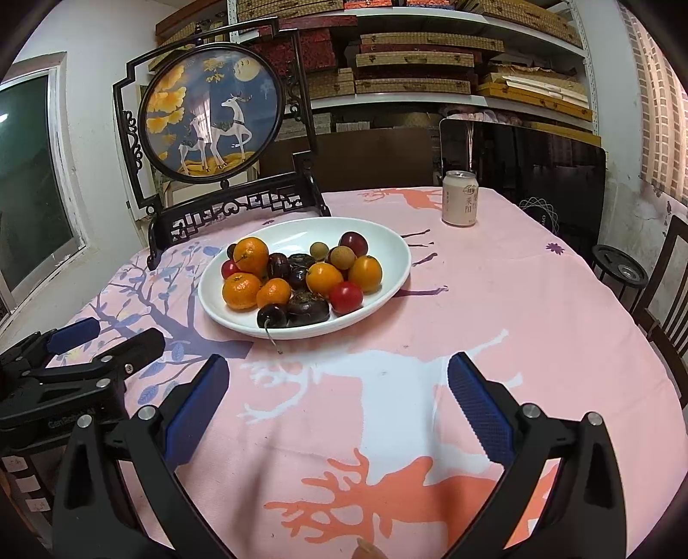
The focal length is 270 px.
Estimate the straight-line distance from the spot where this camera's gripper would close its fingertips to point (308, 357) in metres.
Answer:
0.107

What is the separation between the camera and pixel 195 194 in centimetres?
123.0

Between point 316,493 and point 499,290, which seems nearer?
point 316,493

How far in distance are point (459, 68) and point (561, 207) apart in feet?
2.765

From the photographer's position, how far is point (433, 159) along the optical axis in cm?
105.1

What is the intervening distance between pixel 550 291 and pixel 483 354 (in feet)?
0.465

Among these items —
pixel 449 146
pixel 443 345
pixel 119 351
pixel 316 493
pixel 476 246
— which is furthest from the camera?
pixel 449 146

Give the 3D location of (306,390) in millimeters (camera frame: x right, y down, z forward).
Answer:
(-27, 88, 198)

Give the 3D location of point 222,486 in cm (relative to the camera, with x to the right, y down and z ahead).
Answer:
(-8.1, 14.1, 12.7)

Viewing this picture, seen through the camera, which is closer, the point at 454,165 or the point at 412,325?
the point at 412,325

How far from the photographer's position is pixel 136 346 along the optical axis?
0.358 ft

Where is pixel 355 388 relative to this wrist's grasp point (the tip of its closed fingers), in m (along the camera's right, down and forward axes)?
(0.011, 0.048, 0.065)

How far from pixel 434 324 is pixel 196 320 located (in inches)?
10.51

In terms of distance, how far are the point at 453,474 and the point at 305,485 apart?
9.4 cm

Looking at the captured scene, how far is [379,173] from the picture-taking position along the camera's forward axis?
1130 millimetres

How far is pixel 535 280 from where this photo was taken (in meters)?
0.262

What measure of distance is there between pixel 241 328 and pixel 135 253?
4.665 ft

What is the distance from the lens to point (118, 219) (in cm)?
101.1

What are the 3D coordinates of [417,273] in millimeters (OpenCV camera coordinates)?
(93, -9, 312)

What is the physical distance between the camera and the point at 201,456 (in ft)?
0.480

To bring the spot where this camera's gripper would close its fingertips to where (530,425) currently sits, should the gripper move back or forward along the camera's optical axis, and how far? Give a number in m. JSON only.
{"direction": "back", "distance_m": 0.074}

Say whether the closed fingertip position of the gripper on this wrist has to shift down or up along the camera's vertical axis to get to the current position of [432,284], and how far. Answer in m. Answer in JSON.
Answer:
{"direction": "up", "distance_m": 0.033}

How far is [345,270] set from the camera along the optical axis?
0.918 ft

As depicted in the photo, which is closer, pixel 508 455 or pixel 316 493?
pixel 508 455

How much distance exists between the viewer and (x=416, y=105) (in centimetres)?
102.4

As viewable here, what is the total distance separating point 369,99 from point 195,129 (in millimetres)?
871

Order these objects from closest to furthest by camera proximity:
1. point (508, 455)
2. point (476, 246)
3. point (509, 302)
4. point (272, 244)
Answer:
point (508, 455) → point (509, 302) → point (476, 246) → point (272, 244)
